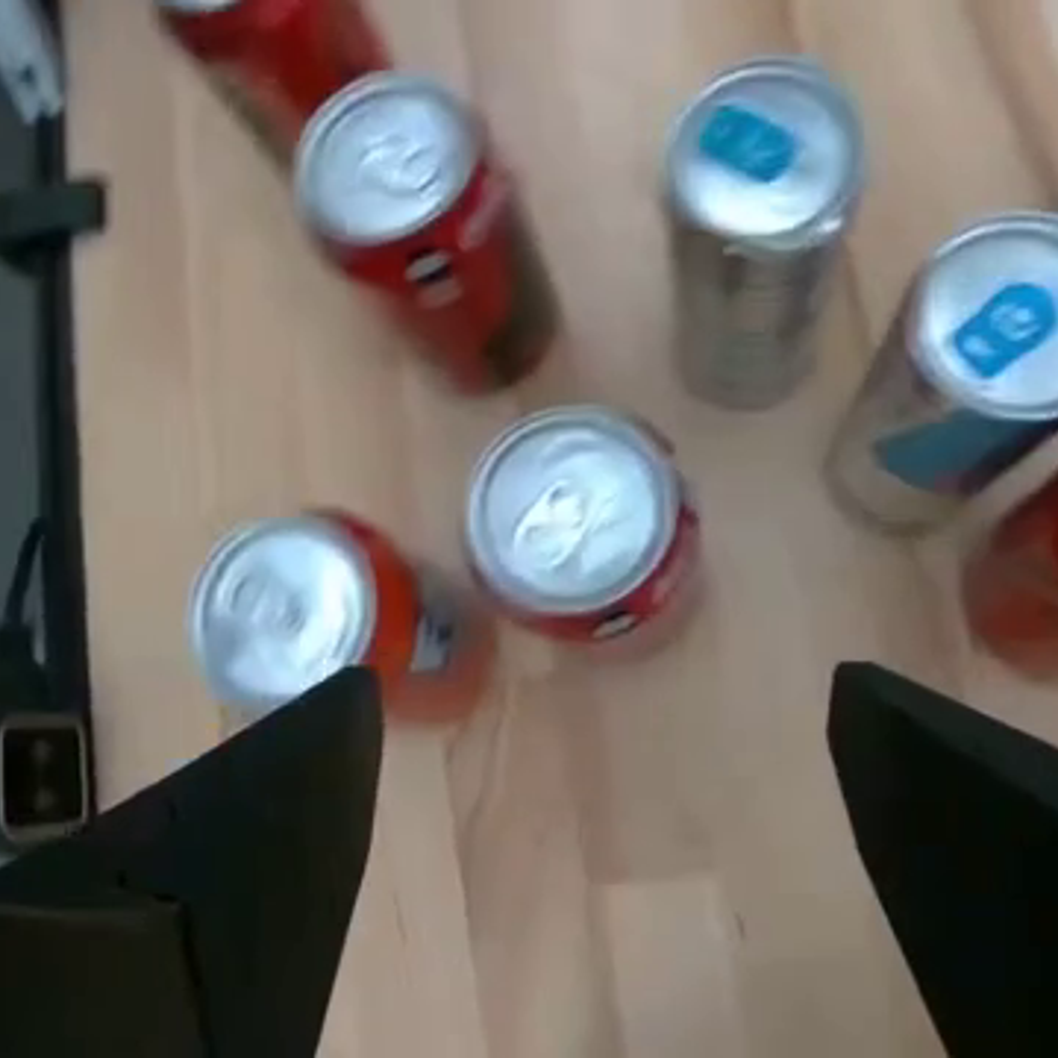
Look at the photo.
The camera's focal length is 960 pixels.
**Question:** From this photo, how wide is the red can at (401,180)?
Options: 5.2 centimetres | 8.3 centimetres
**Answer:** 5.2 centimetres

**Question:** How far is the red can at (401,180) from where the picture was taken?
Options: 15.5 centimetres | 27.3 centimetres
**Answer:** 27.3 centimetres

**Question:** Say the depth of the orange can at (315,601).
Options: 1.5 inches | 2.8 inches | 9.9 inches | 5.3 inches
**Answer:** 9.9 inches

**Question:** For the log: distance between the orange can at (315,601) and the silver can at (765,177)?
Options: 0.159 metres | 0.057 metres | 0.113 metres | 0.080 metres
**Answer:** 0.159 metres

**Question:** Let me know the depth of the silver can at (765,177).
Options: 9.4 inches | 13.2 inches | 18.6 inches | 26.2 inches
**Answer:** 9.4 inches

